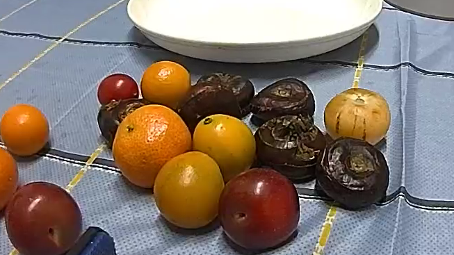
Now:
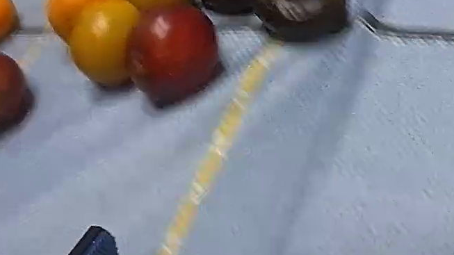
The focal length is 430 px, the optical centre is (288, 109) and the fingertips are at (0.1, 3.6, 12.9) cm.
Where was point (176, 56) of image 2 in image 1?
[275, 216]
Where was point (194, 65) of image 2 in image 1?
[286, 225]
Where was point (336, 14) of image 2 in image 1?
[382, 188]
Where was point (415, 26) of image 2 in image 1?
[436, 199]
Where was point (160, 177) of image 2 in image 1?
out of view
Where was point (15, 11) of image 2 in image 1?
[48, 128]
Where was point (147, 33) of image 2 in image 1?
[249, 194]
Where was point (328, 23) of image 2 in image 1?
[377, 195]
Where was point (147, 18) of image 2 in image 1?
[244, 180]
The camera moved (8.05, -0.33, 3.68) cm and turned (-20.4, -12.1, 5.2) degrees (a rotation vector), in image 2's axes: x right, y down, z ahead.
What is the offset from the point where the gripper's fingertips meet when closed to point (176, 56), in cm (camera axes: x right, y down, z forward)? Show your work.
In image 1: (275, 216)
Lens distortion: small
Corrected for the turn = (275, 216) rotated by (20.4, 12.1, -5.2) degrees = (370, 57)
Disparity in x = 370 - 176 = 194 px
Pixels from centre = 370 - 288 = 82 px
Depth = (focal length × move right - pixels from centre × move ahead) / disparity = (430 × 8.05 - 82 × 3.68) / 194 = (3461.5 - 301.76) / 194 = 3159.74 / 194 = 16.3 cm
Right of the camera ≈ -4.4 cm
Down from the camera ≈ -2.1 cm
Offset = (right, down, depth) - fingertips = (-4.4, -2.1, 16.3) - (0.1, 3.6, 12.9) = (-4.5, -5.7, 3.4) cm
Is that point where the fingertips would close? no
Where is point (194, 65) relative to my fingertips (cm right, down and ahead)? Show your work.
In image 1: (286, 225)
Lens distortion: small
Corrected for the turn = (286, 225) rotated by (20.4, 12.1, -5.2) degrees = (381, 65)
Disparity in x = 381 - 194 = 187 px
Pixels from centre = 381 - 288 = 93 px
Depth = (focal length × move right - pixels from centre × move ahead) / disparity = (430 × 8.05 - 93 × 3.68) / 187 = (3461.5 - 342.24) / 187 = 3119.26 / 187 = 16.7 cm
Right of the camera = (x - centre x) × depth / focal length = (194 - 288) × 16.7 / 430 = -3.7 cm
Down from the camera = (y - centre y) × depth / focal length = (65 - 109) × 16.7 / 430 = -1.7 cm
Offset = (right, down, depth) - fingertips = (-3.7, -1.7, 16.7) - (0.1, 3.6, 12.9) = (-3.8, -5.3, 3.8) cm
Is that point where the fingertips would close? no
